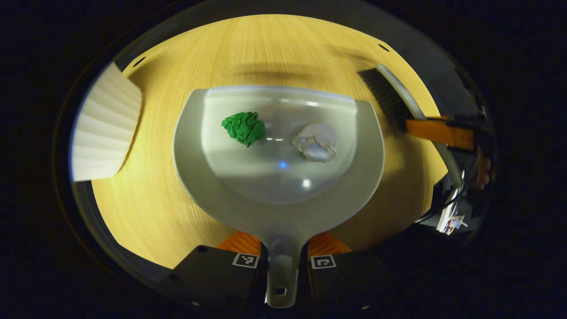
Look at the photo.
**Question:** Say the depth of pixel 289,119. Give it in metres. A rough figure will do.
**Answer:** about 0.17 metres

**Question:** Compute the norm of the vector from pixel 289,119 to pixel 223,115. Give it in metres. A rough figure will do.
**Answer:** about 0.08 metres

**Question:** distance from camera to pixel 223,115? Give it in metres. A rough figure will do.
**Answer:** about 0.16 metres

